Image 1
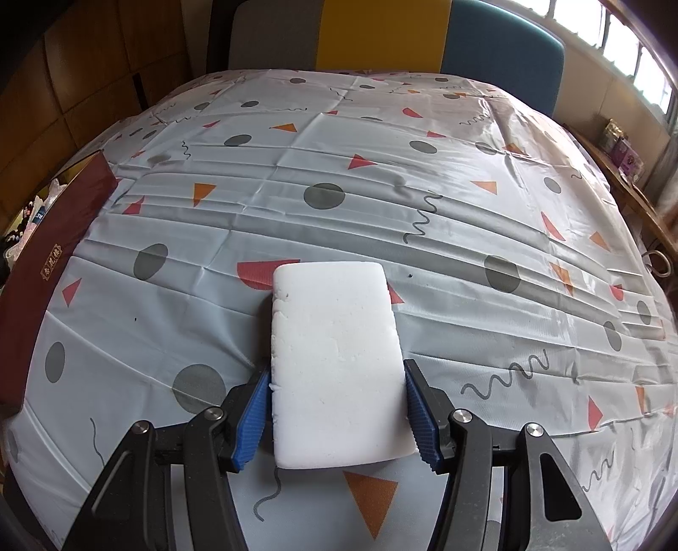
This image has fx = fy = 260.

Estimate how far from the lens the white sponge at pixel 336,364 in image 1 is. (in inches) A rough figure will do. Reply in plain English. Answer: 4 inches, roughly.
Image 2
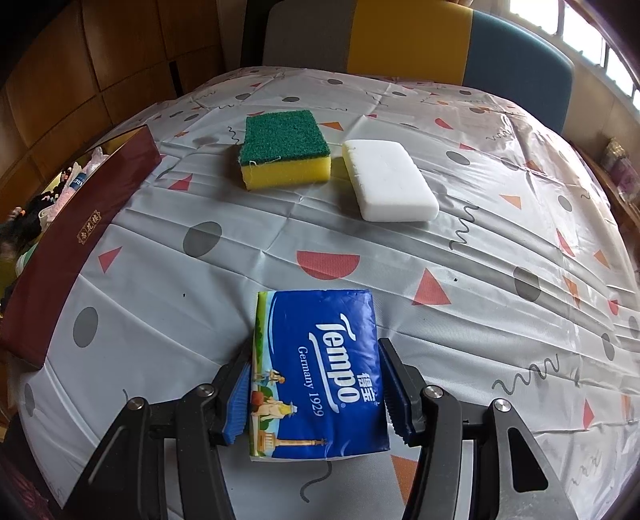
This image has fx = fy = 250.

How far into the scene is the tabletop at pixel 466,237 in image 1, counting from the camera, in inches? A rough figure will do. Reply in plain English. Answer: It's 7 inches away.
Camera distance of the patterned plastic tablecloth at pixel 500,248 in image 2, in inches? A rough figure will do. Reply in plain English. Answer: Somewhere near 6 inches.
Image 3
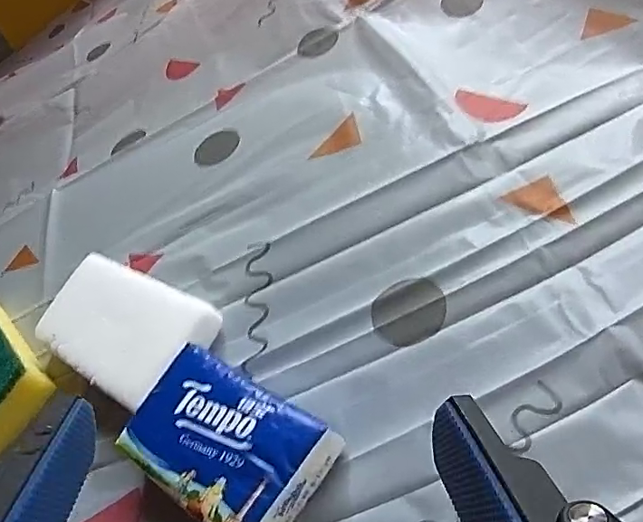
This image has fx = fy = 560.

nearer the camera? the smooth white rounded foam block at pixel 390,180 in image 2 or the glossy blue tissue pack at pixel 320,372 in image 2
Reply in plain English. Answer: The glossy blue tissue pack is closer.
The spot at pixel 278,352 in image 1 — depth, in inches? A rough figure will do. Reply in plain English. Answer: Approximately 4 inches.
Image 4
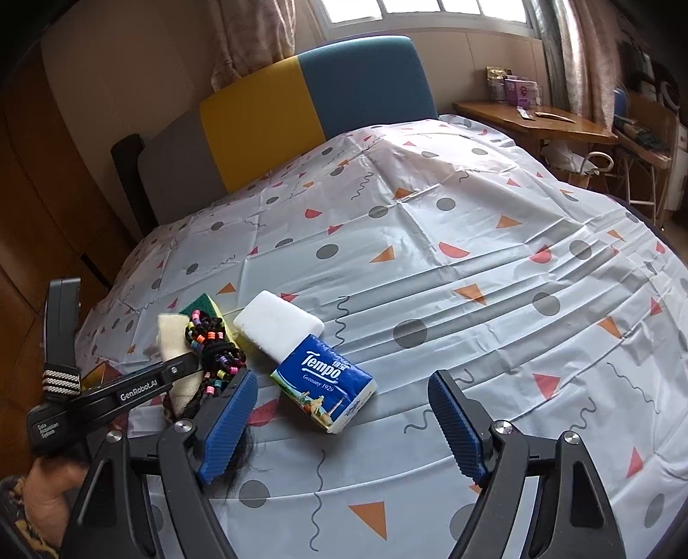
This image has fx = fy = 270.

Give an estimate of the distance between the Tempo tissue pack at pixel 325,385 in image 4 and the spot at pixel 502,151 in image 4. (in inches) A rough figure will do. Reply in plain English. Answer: Around 21 inches.
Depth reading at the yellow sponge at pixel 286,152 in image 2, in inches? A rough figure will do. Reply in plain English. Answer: Close to 7 inches.
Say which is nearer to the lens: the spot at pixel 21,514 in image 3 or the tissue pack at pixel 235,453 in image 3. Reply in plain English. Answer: The spot at pixel 21,514 in image 3 is closest.
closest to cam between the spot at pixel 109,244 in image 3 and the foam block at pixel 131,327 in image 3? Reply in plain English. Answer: Pretty sure it's the foam block at pixel 131,327 in image 3.
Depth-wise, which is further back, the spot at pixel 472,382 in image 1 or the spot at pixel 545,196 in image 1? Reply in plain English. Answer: The spot at pixel 545,196 in image 1, it's more distant.
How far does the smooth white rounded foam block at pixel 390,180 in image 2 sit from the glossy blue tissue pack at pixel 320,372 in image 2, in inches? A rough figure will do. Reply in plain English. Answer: Looks like 6 inches.
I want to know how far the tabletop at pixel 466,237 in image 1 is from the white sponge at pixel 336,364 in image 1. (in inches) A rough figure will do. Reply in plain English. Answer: 5 inches or so.
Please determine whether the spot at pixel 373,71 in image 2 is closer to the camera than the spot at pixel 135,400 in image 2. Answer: no
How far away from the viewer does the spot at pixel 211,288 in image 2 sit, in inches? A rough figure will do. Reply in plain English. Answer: Approximately 5 inches.
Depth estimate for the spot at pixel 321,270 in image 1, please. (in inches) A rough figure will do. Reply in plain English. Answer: About 5 inches from the camera.
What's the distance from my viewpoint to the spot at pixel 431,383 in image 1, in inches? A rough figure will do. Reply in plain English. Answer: It's roughly 5 inches from the lens.
